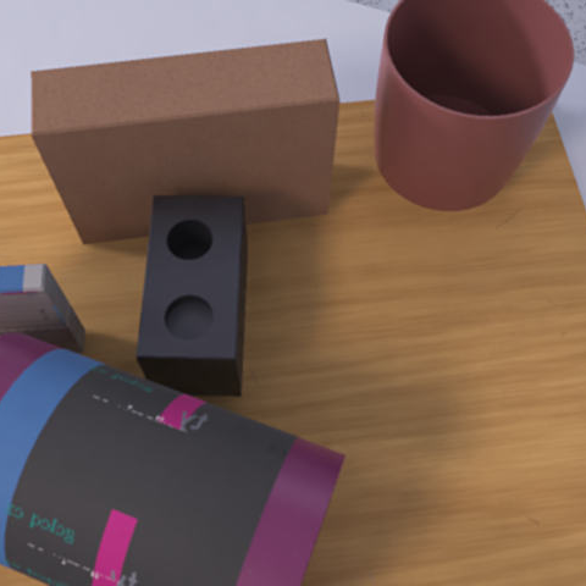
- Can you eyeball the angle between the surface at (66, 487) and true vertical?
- ~75 degrees.
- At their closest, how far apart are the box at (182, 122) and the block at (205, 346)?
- ~0.6 cm.
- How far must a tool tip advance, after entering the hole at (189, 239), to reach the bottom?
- ~1.8 cm.
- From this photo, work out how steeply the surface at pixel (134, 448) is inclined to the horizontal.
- ~13 degrees.
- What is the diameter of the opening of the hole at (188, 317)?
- ~1.6 cm.
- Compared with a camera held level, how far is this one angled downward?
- ~64 degrees.
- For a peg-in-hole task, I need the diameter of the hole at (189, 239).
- ~1.6 cm.
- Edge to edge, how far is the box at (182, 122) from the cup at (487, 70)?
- ~2.1 cm.
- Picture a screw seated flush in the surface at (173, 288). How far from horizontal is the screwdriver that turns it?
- ~90 degrees.
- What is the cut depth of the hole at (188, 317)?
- ~0.5 cm.
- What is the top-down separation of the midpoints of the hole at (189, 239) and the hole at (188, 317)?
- ~2.9 cm.
